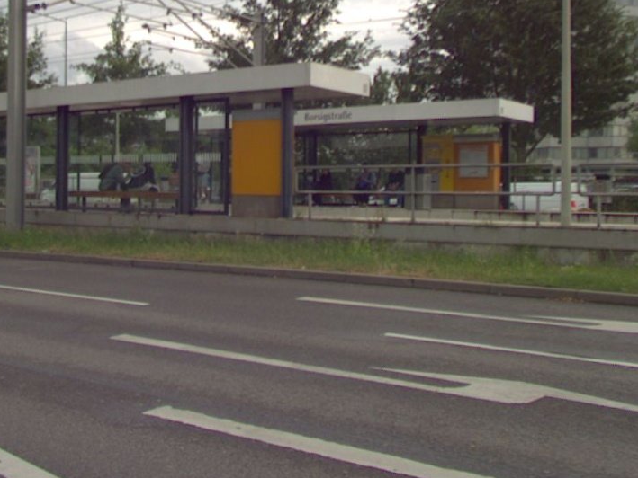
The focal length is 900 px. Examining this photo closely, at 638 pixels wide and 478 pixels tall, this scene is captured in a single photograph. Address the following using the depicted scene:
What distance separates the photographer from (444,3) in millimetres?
37769

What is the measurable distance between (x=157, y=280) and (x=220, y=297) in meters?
2.29

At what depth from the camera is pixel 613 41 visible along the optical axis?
131ft

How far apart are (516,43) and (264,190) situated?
73.7 feet

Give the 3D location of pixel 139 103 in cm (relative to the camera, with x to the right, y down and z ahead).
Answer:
(-374, -276, 1841)

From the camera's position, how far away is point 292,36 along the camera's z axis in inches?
1689

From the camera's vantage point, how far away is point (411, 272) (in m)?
12.7

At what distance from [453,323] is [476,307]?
112cm

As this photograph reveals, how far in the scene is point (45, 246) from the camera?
16.6 metres

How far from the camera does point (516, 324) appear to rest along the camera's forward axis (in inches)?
362

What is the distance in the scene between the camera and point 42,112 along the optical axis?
20.0 metres

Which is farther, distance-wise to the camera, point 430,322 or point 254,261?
point 254,261

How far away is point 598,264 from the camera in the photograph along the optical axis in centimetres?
1312

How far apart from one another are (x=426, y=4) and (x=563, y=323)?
2998 centimetres

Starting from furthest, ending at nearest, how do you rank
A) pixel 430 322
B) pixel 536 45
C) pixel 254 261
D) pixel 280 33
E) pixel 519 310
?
pixel 280 33 → pixel 536 45 → pixel 254 261 → pixel 519 310 → pixel 430 322

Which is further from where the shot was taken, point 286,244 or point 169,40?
point 169,40

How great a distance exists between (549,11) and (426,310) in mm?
28080

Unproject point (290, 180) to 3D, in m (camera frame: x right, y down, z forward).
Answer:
(-0.53, -1.03, 16.08)

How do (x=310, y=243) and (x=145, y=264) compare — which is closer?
(x=145, y=264)

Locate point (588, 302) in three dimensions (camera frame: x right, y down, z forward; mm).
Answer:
(2913, 657, 10708)

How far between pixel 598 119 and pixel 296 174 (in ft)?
82.0

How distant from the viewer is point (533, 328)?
892 centimetres

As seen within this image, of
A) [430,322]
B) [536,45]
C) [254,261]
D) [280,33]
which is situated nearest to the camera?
[430,322]
